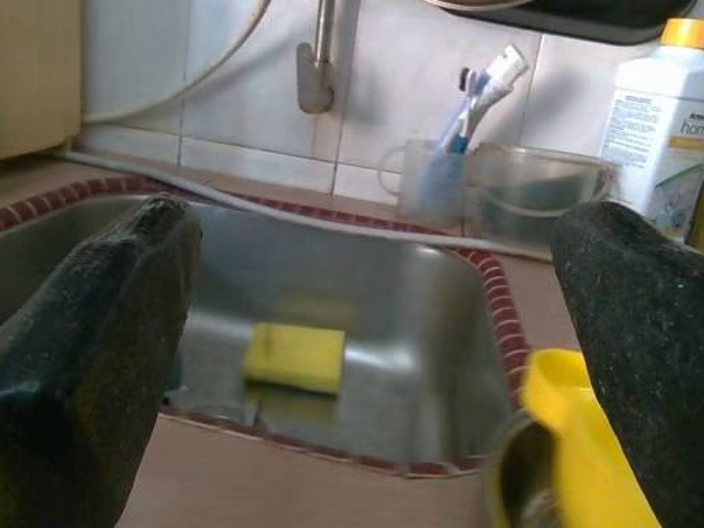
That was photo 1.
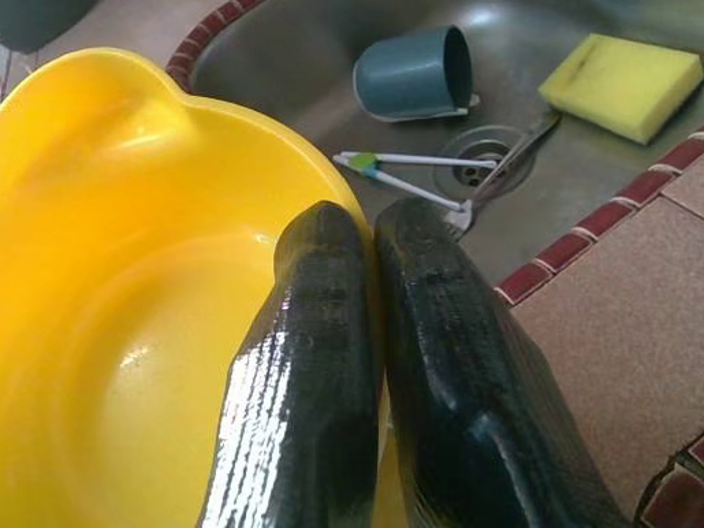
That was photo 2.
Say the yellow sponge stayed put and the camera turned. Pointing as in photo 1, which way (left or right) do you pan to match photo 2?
left

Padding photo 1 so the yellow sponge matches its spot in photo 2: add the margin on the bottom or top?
bottom

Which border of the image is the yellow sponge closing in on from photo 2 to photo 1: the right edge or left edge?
left edge

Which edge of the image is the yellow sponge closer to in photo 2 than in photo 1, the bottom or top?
top

